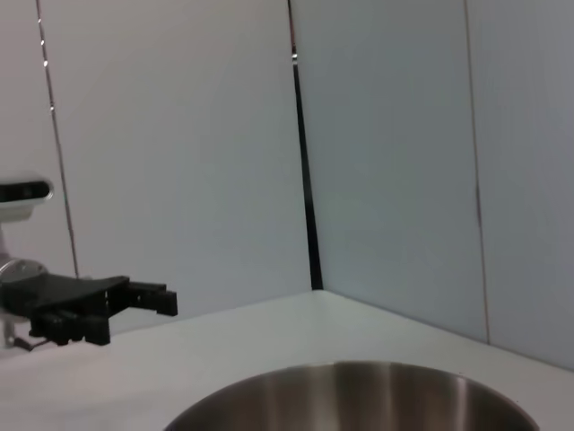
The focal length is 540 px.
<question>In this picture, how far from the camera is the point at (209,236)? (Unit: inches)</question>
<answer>36.5 inches</answer>
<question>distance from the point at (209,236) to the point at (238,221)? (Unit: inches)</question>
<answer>2.3 inches</answer>
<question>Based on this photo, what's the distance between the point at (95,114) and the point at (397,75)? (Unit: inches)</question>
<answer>17.7 inches</answer>
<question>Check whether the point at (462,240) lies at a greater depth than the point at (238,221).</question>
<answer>No</answer>
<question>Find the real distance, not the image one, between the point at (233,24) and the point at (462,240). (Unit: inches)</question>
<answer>20.6 inches</answer>
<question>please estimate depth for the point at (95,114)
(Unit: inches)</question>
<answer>32.6 inches</answer>
